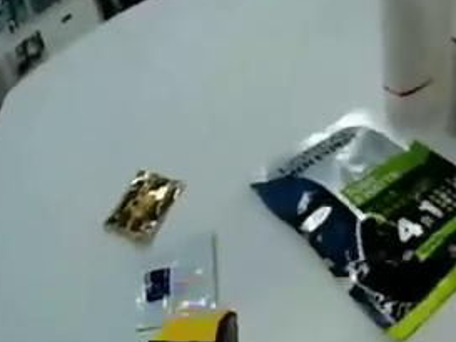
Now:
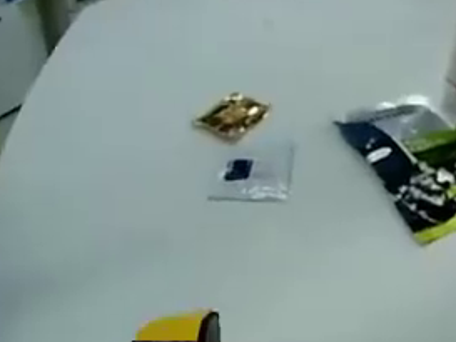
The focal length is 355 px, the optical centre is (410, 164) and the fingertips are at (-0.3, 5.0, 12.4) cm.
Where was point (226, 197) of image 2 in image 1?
[153, 326]
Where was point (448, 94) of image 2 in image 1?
[391, 103]
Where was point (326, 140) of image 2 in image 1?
[250, 215]
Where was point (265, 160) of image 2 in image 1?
[185, 263]
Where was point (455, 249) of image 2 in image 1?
[440, 336]
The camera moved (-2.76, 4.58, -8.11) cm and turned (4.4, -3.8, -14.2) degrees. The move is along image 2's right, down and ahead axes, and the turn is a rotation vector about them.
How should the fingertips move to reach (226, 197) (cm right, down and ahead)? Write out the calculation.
In image 1: (153, 326)
Lens distortion: too large to triangulate
Depth by eye ~ 24.2 cm
Right of the camera ~ -14.0 cm
Down from the camera ~ 2.5 cm
From the fingertips = (right, down, depth) - fingertips = (-14.0, 2.5, 24.2) - (-0.3, 5.0, 12.4) = (-13.7, -2.5, 11.8) cm
Between the fingers? no
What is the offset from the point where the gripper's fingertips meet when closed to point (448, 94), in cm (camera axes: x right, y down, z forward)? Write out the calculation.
In image 1: (391, 103)
Lens distortion: small
With the camera's turn undone = (391, 103) rotated by (-4.4, 3.8, 14.2) degrees = (426, 131)
Parallax in y = 131 - 94 = 37 px
Pixels from centre = 131 - 164 = -33 px
Depth = (focal length * move down - pixels from centre * move ahead) / parallax = (355 * 4.58 - (-33) * (-8.11)) / 37 = (1625.9 - 267.63) / 37 = 1358.27 / 37 = 36.7 cm
Right of the camera ~ 4.0 cm
Down from the camera ~ -7.4 cm
From the fingertips = (right, down, depth) - fingertips = (4.0, -7.4, 36.7) - (-0.3, 5.0, 12.4) = (4.3, -12.4, 24.3) cm
Between the fingers? no
